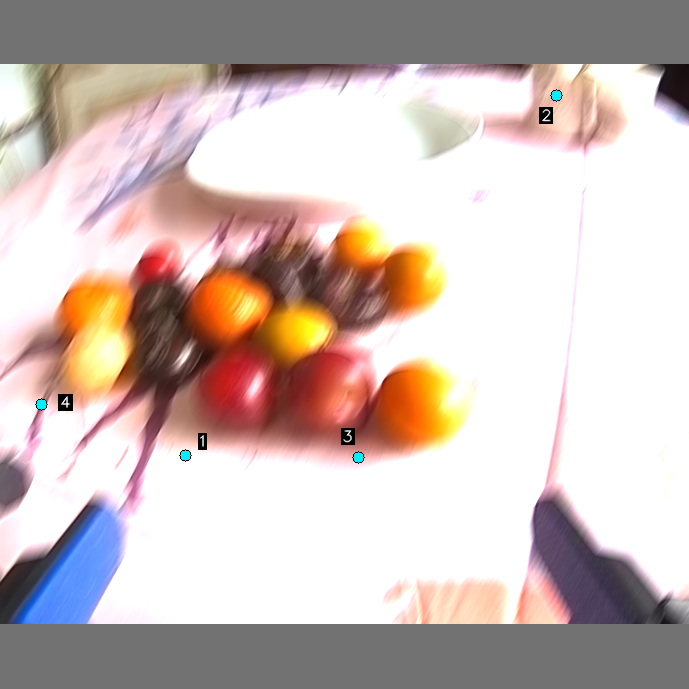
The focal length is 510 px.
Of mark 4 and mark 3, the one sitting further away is mark 4.
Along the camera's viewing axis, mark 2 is 42 centimeters out.
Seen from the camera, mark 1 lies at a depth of 23 centimeters.
